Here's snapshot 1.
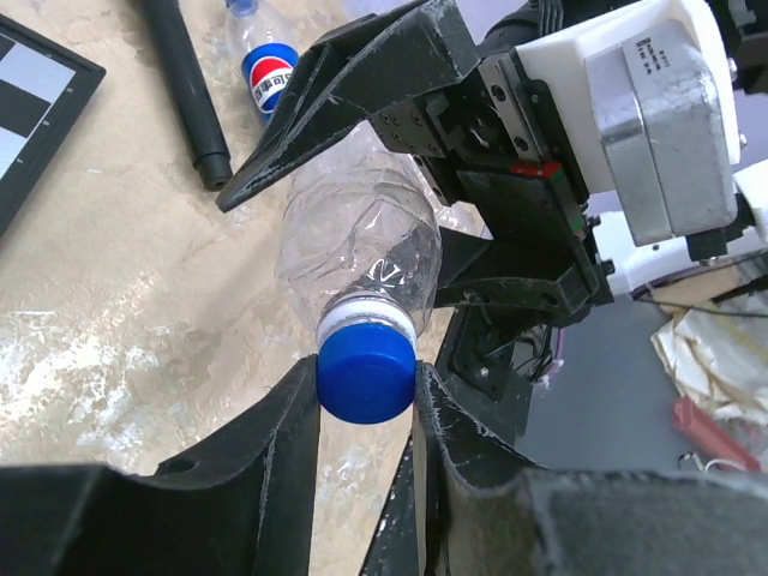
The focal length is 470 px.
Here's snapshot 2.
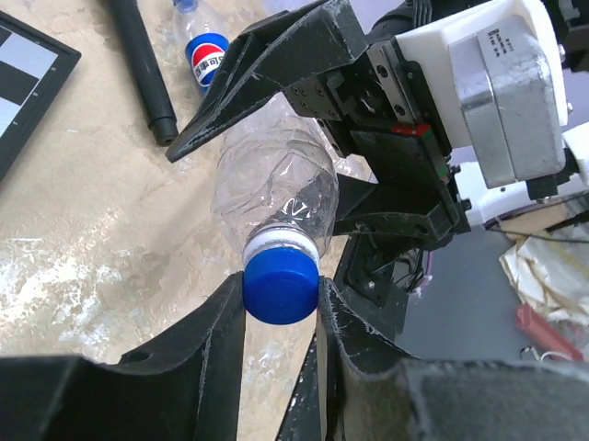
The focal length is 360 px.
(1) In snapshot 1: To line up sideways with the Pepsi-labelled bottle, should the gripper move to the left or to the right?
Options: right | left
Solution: left
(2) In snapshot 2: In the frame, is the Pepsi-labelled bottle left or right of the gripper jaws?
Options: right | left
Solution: left
